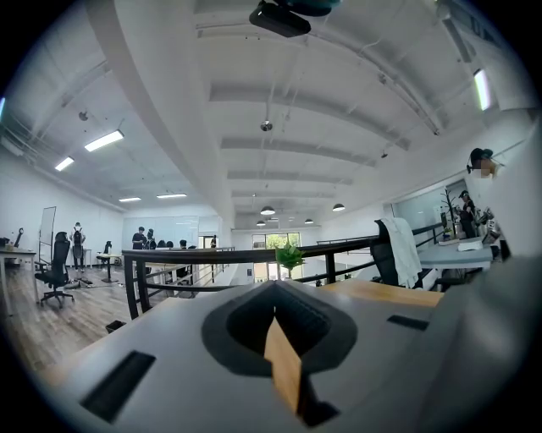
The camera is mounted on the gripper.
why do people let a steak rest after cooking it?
resting helps the meat hold on to its juices when you cut it.

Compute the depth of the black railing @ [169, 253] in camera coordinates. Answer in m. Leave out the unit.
0.72

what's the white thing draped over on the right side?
it looks like a piece of cloth or clothing hung over a chair.

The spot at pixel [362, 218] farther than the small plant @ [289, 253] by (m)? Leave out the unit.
4.26

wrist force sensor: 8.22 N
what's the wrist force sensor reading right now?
the wrist force sensor reads 8.22 N.

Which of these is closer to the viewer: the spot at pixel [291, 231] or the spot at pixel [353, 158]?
spot at pixel [353, 158]

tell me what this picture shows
it's a fisheye view over a grey gripper into a bright white room with a high ceiling, desks, chairs and a few people in the background.

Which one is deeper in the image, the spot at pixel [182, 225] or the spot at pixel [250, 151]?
spot at pixel [182, 225]

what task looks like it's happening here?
no clear task is underway, the gripper just seems to be facing out across a big room without holding anything.

